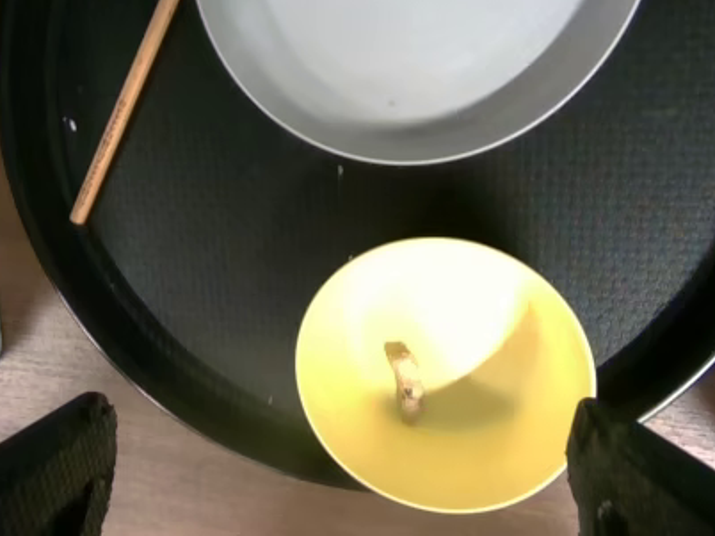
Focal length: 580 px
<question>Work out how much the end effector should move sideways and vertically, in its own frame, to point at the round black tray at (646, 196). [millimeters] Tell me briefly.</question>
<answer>It's 130 mm right and 24 mm down.</answer>
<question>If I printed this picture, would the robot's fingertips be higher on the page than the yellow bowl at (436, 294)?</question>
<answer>No.</answer>
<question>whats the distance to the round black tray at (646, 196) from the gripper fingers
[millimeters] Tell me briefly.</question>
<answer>The gap is 204 mm.</answer>
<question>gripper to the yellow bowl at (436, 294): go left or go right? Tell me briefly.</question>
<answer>Pretty sure it's right.</answer>
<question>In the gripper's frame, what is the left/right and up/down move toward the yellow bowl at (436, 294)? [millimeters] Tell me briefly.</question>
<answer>Move the gripper 45 mm right and 75 mm down.</answer>
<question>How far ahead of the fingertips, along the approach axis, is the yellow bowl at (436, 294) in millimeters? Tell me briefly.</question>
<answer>Around 158 mm forward.</answer>
